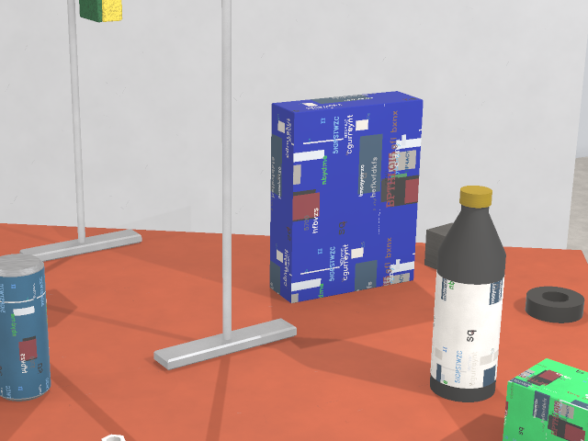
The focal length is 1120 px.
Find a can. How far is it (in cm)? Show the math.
Location: (23, 328)
Endpoints: (25, 254), (25, 400)
Size in the image = 400 - 254 = 146 px
Actual size ≈ 13.9 cm
Distance from the camera = focal length × actual size / size in the image = 1120 × 13.9 / 146 = 106.6 cm
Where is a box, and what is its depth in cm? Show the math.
Location: (344, 193)
Endpoints: (345, 292), (347, 95)
Size in the image = √((347 - 345)² + (292 - 95)²) = 197 px
Actual size ≈ 23.5 cm
Distance from the camera = focal length × actual size / size in the image = 1120 × 23.5 / 197 = 133.6 cm
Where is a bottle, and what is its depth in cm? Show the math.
Location: (468, 303)
Endpoints: (462, 402), (476, 185)
Size in the image = √((476 - 462)² + (402 - 185)²) = 217 px
Actual size ≈ 21.1 cm
Distance from the camera = focal length × actual size / size in the image = 1120 × 21.1 / 217 = 108.9 cm
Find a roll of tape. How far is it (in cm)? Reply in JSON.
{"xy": [554, 304], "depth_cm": 127.4}
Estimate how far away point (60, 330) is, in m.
1.229
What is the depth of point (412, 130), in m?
1.323
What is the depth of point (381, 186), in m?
1.326
